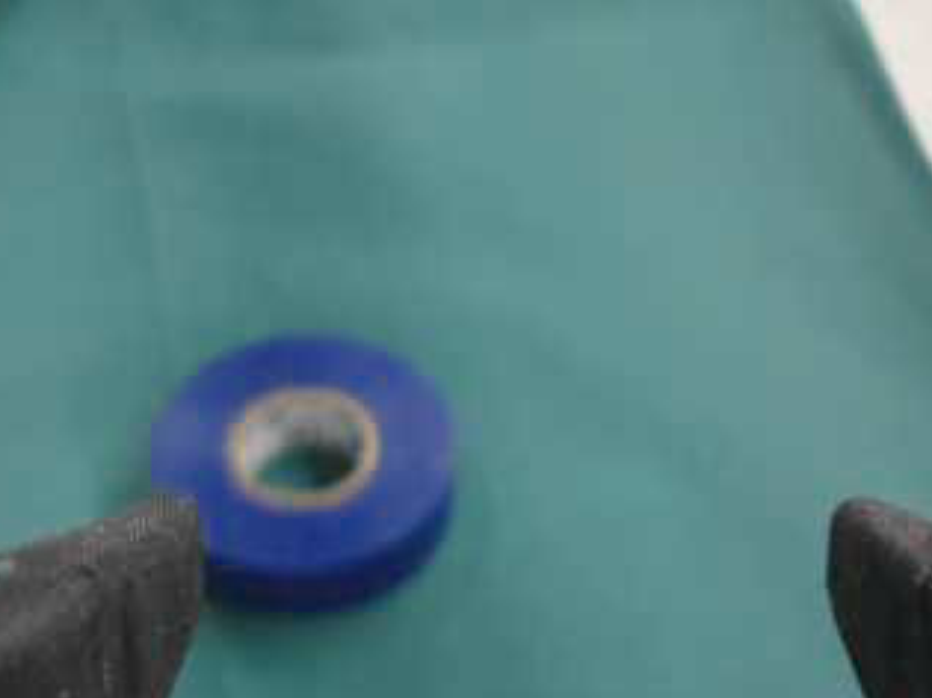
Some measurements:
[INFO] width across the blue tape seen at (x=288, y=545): 2.8 in
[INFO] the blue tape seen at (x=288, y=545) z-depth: 17.3 in
